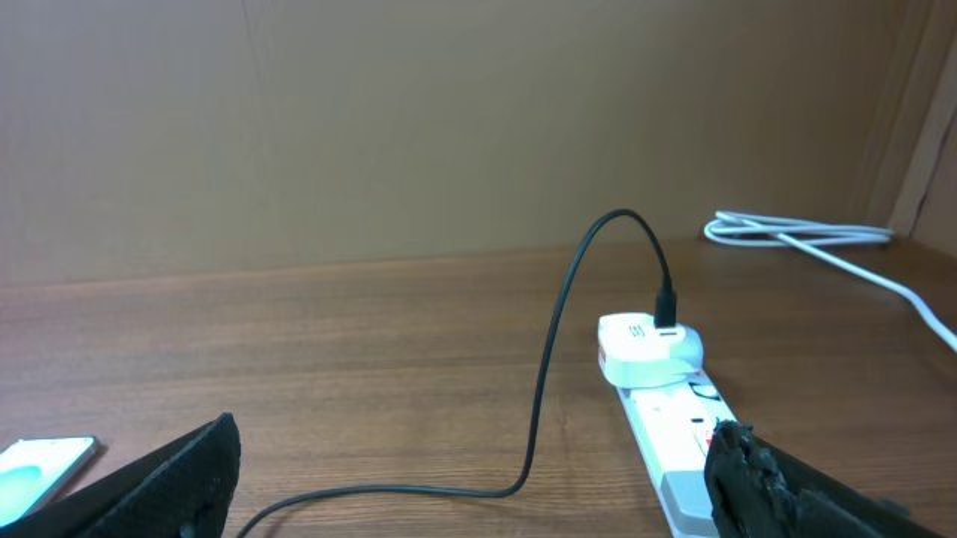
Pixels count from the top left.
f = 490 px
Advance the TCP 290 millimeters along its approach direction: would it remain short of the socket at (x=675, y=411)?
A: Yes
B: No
B
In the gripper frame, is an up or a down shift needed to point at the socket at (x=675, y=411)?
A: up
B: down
B
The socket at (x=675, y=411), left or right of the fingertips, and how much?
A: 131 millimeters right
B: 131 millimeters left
A
